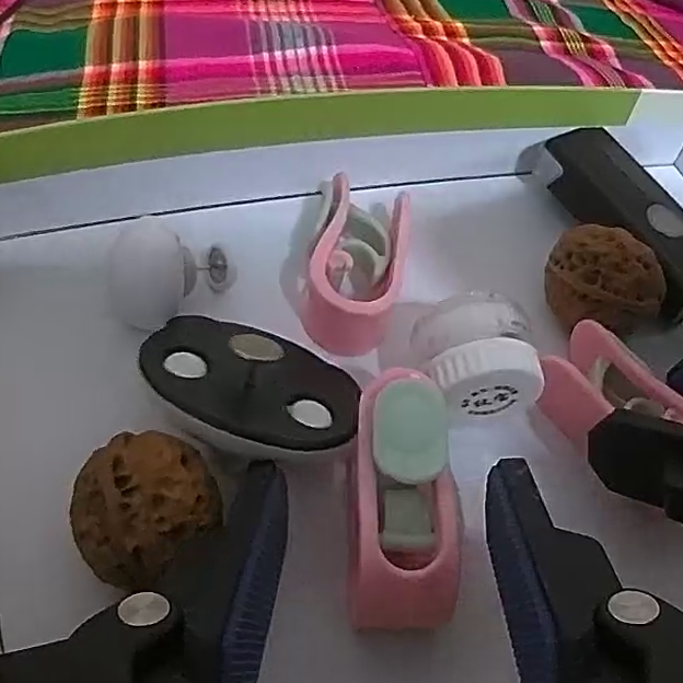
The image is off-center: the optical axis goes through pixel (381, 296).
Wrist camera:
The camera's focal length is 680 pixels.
Tell me the x, y and z of the white-capped jar as seen from the camera, in inches, with x forward, y left, z up.
(5.3, -0.8, -0.5)

Roughly where is the small white knob relative to the camera, in inches? Use x forward, y left, z up for the axes and give x, y, z.
(5.5, 2.0, 0.3)

Roughly where is the black oval disc relative to the camera, in inches? Use x forward, y left, z up for the axes and give x, y, z.
(5.0, 1.0, -0.6)

